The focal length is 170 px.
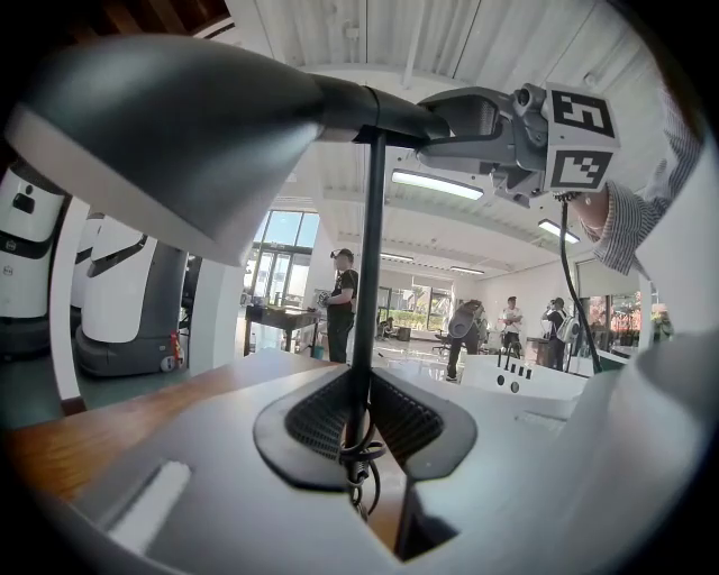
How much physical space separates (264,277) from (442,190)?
7301mm

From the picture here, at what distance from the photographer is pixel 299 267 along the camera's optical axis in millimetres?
6875

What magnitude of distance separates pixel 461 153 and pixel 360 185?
288.6 cm

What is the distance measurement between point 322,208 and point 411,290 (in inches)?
141.68

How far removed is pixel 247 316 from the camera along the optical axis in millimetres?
1444

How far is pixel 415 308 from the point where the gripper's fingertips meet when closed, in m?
5.41

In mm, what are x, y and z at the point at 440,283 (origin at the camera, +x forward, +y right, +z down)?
(5080, 2573, -41)

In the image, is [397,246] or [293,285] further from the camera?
[293,285]

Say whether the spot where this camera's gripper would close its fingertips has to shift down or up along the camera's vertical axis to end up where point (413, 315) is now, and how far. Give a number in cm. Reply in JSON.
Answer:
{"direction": "down", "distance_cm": 90.2}

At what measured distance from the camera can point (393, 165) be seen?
2017 mm

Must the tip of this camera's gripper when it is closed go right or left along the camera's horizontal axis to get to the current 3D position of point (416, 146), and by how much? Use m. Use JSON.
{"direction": "right", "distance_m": 0.047}

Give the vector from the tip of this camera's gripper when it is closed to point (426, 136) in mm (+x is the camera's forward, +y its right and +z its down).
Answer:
(17, 57, -198)

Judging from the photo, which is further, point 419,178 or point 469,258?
point 469,258

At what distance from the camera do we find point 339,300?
180.0 cm

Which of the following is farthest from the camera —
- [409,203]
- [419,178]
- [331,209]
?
[331,209]

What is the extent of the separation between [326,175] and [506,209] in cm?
311.1

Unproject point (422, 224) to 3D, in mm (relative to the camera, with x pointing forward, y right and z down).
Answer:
(3418, 1361, -1314)

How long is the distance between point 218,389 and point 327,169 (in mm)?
2811

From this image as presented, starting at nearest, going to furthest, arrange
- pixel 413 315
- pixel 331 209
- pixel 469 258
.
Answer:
pixel 331 209 < pixel 469 258 < pixel 413 315

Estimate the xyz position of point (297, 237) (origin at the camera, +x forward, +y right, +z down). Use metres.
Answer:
(7.076, -2.752, -2.089)

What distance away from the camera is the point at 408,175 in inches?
67.84

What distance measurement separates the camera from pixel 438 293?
5149 mm

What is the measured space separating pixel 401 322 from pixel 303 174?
182.72 inches

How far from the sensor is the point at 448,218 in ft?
8.71

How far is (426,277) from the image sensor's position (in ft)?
16.97

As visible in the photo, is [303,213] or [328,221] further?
[303,213]

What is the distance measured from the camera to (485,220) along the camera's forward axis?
2.65 m
